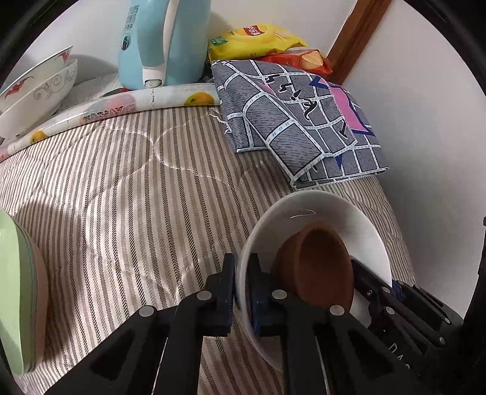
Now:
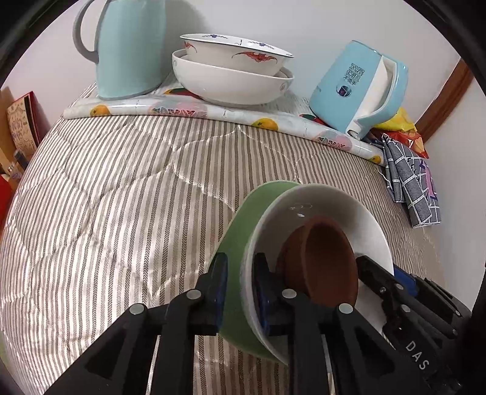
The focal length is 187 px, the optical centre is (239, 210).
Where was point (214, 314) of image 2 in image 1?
on the gripper
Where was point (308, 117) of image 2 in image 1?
[110, 93]
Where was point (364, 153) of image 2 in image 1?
[166, 100]
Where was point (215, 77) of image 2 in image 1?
out of view
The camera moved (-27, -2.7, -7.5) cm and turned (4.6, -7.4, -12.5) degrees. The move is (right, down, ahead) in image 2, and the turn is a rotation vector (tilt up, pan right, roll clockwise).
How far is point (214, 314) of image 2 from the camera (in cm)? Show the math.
Same point in image 1: it moves with the camera, so can't triangulate
Depth by eye: about 6.9 cm
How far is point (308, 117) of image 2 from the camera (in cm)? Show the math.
Same point in image 1: (110, 93)
Lens distortion: too large to triangulate
Depth by eye: about 31.3 cm
